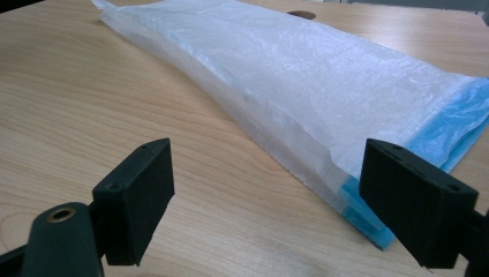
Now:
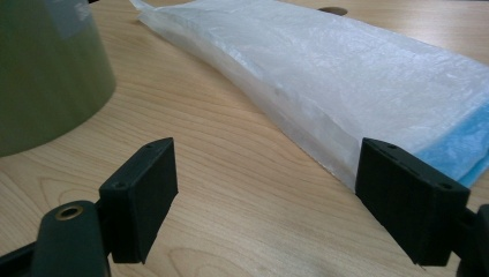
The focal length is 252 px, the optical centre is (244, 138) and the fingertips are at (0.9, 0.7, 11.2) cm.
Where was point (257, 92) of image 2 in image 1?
[227, 98]
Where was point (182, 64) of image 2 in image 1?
[148, 68]
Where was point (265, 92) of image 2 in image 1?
[235, 99]
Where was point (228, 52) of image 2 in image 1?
[196, 56]
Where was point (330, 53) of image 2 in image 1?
[300, 57]
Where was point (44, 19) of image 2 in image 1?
out of view
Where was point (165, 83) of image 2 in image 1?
[129, 89]
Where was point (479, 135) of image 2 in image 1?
[440, 139]
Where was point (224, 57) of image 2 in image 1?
[191, 61]
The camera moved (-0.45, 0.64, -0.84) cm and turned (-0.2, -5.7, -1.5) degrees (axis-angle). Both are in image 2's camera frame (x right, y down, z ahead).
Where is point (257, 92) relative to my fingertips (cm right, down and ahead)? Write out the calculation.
In image 1: (227, 98)
Lens distortion: small
With the camera's turn undone = (227, 98) rotated by (0.2, 5.7, 1.5) degrees = (253, 97)
Parallax in y = 97 - 92 = 5 px, too small to triangulate
Estimated depth: about 23.0 cm
Right of the camera = (x - centre x) * depth / focal length = (257 - 244) * 23.0 / 252 = 1.2 cm
Down from the camera = (y - centre y) * depth / focal length = (92 - 138) * 23.0 / 252 = -4.2 cm
From the fingertips = (right, down, depth) - fingertips = (1.2, -4.2, 23.0) - (0.9, 0.7, 11.2) = (0.3, -4.9, 11.8) cm
Would closing now pinch that exact spot? no
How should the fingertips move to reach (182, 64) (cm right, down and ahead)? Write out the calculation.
In image 1: (148, 68)
Lens distortion: small
With the camera's turn undone = (148, 68) rotated by (0.2, 5.7, 1.5) degrees = (177, 67)
Parallax in x = 177 - 182 = -5 px, too small to triangulate
Estimated depth: about 30.7 cm
Right of the camera = (x - centre x) * depth / focal length = (182 - 244) * 30.7 / 252 = -7.6 cm
Down from the camera = (y - centre y) * depth / focal length = (64 - 138) * 30.7 / 252 = -9.0 cm
From the fingertips = (right, down, depth) - fingertips = (-7.6, -9.0, 30.7) - (0.9, 0.7, 11.2) = (-8.5, -9.7, 19.5) cm
Would closing now pinch that exact spot? no
